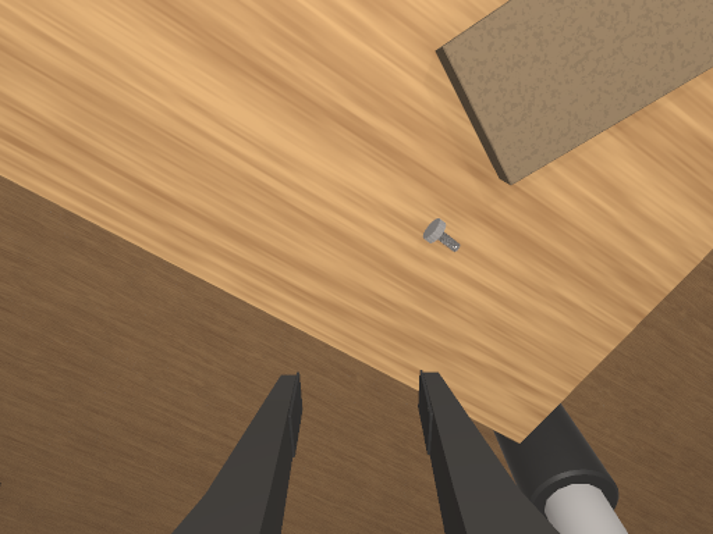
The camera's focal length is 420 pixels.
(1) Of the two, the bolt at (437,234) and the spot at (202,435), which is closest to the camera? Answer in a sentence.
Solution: Of the spot at (202,435) and the bolt at (437,234), the one nearer the lens is the bolt at (437,234).
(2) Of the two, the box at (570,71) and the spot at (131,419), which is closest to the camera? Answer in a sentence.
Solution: Of the spot at (131,419) and the box at (570,71), the one nearer the lens is the box at (570,71).
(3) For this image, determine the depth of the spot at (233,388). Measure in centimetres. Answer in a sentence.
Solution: The estimated depth of the spot at (233,388) from the camera is 117.8 centimetres.
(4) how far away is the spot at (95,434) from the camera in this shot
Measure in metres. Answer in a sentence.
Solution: In this image, the depth of the spot at (95,434) is roughly 1.232 metres.
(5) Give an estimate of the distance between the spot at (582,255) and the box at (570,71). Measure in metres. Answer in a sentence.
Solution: In the real scene, the spot at (582,255) and the box at (570,71) are separated by 0.145 metres, point to point.
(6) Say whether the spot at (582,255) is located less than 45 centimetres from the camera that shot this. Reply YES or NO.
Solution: YES.
